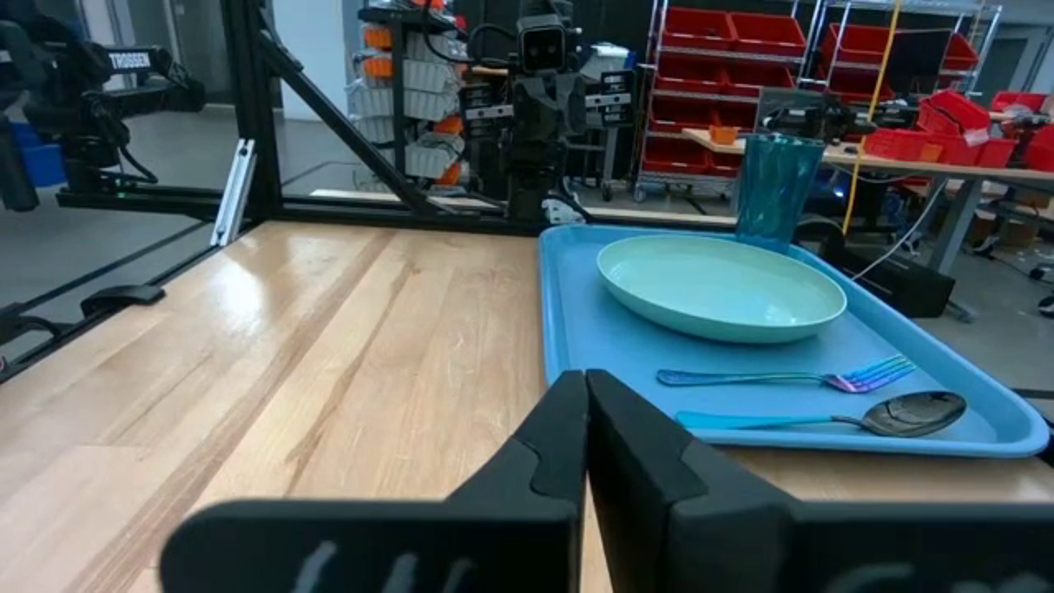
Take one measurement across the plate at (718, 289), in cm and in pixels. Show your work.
True size ≈ 23.5 cm
Opposite edges: (600, 272), (845, 307)
Size in pixels = √((845 − 600)² + (307 − 272)²) = 247 px
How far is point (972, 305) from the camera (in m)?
2.807
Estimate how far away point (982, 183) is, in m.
2.660
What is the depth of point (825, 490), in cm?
32.1
